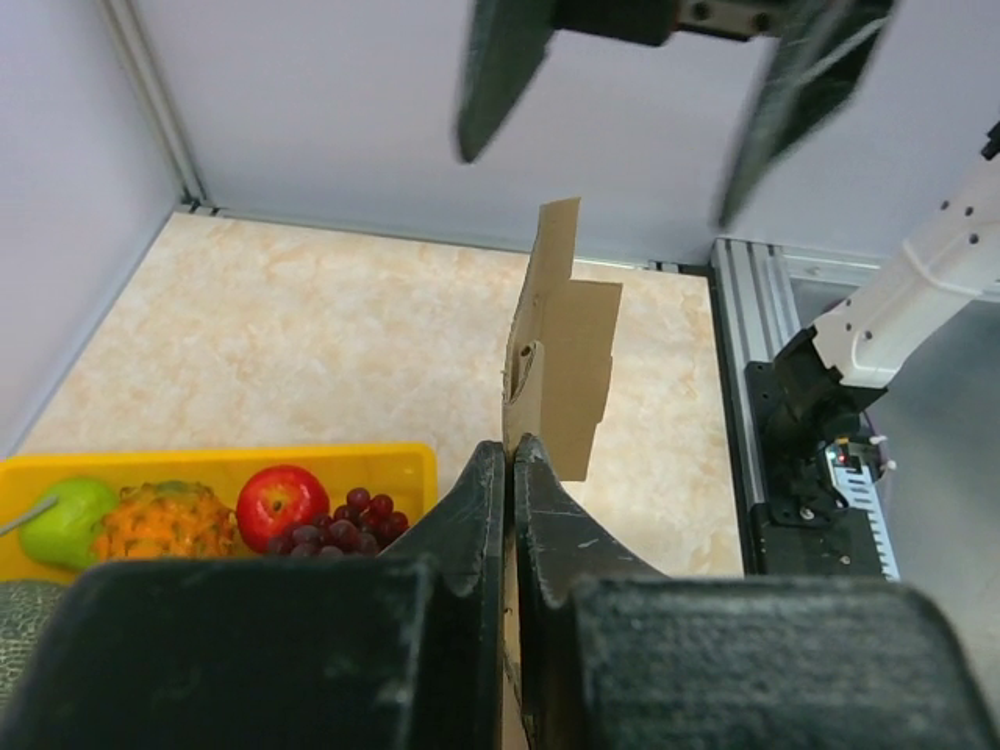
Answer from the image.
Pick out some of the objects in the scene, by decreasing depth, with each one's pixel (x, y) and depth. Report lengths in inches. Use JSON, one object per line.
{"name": "yellow bin", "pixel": [407, 472], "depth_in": 22.1}
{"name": "red apple", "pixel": [277, 497], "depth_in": 19.8}
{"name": "green pear", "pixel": [63, 535], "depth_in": 18.9}
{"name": "orange spiky fruit", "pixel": [171, 517], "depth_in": 18.0}

